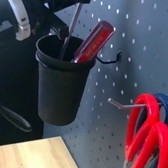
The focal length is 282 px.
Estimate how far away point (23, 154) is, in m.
0.588
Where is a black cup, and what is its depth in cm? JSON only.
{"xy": [59, 86], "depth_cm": 36.3}
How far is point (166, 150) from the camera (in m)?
0.209
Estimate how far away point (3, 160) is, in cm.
56.6
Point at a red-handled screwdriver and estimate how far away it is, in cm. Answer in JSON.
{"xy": [91, 42], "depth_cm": 33.3}
